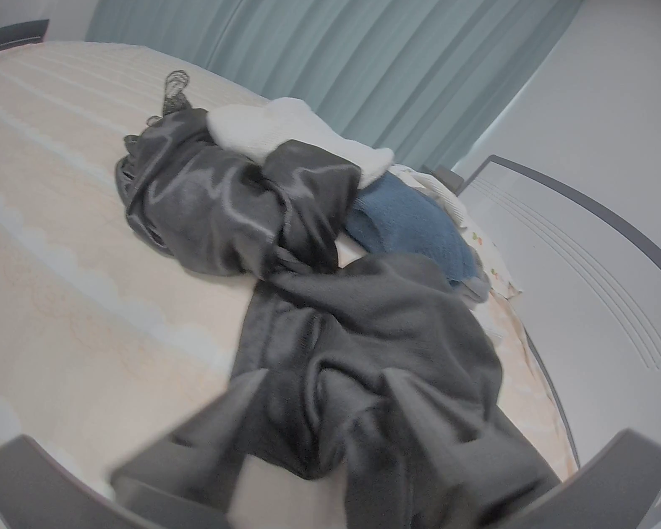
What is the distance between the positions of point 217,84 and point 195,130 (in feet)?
2.34

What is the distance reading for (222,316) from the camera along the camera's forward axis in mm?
107

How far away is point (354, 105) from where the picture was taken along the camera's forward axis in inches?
43.77

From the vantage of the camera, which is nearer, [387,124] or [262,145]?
[262,145]

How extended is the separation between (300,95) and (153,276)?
1.43 m

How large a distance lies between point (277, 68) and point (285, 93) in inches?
6.69

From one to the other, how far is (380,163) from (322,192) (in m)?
0.09

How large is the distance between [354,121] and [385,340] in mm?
1394

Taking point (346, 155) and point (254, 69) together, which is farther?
point (254, 69)

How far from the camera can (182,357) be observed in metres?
0.08

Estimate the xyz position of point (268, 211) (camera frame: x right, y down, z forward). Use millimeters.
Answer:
(-31, -26, 105)

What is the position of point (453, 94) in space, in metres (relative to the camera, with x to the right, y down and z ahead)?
(0.755, -1.035, 1.012)

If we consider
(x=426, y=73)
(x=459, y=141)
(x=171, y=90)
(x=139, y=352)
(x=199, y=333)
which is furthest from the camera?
(x=459, y=141)

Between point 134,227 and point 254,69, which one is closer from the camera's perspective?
point 134,227

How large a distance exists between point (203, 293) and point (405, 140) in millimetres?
1500

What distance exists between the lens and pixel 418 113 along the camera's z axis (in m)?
1.12

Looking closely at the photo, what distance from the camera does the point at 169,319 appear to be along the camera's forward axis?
0.288 feet

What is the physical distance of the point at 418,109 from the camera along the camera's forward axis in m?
1.11

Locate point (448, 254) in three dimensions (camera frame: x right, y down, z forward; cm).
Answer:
(13.3, -1.2, 22.9)

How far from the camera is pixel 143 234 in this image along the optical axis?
102mm

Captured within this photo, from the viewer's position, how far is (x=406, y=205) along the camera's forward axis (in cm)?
20.4

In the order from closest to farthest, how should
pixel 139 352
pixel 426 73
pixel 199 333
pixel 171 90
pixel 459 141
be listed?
pixel 139 352 → pixel 199 333 → pixel 171 90 → pixel 426 73 → pixel 459 141

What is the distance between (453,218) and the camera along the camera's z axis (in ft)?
1.00
